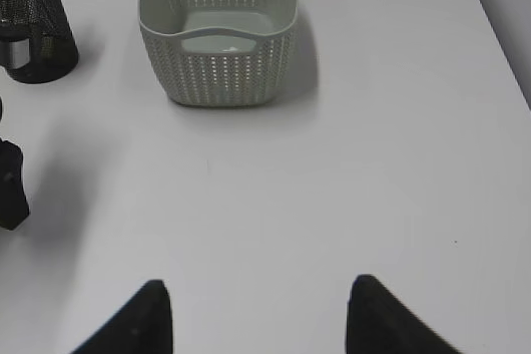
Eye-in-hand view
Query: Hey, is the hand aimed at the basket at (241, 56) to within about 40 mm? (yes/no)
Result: Yes.
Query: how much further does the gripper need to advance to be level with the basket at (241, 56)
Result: 13.8 in.
